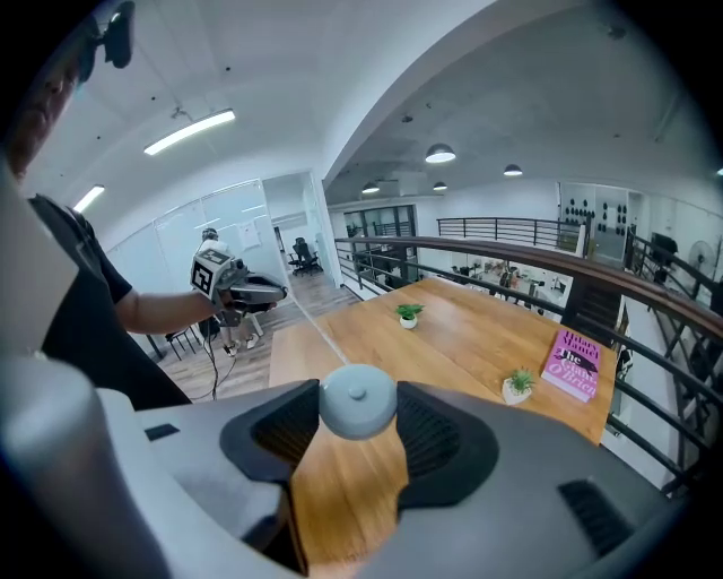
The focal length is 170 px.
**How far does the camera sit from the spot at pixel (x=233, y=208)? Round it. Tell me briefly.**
It's 2.3 metres away.

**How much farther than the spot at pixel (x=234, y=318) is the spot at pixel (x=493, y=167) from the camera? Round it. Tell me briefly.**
The spot at pixel (x=493, y=167) is 3.5 metres farther back.

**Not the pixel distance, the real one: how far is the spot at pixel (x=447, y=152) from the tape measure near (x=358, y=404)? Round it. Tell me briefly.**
It comes to 3.3 metres.

